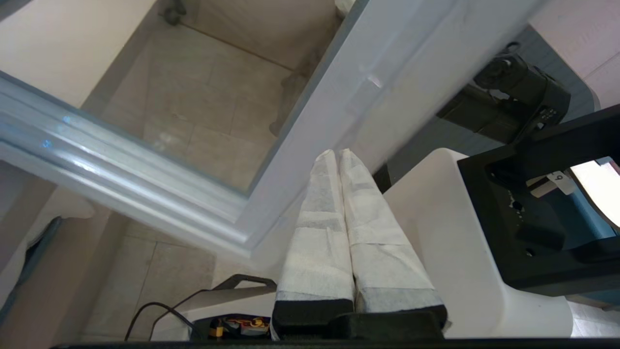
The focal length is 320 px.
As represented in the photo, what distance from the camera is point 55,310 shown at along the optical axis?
2.108 feet

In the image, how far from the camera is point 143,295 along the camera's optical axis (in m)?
1.074

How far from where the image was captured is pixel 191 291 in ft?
3.800

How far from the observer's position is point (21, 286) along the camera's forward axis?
632 millimetres

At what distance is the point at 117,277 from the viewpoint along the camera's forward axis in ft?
3.506

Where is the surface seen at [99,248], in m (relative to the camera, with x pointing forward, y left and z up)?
(0.779, 0.519, -0.175)

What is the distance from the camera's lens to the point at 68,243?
716 millimetres

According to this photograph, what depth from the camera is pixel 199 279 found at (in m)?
1.200

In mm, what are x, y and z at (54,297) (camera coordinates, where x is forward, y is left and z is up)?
(653, 527, -249)

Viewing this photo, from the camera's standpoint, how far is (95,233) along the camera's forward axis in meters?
0.758

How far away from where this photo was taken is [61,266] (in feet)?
2.253
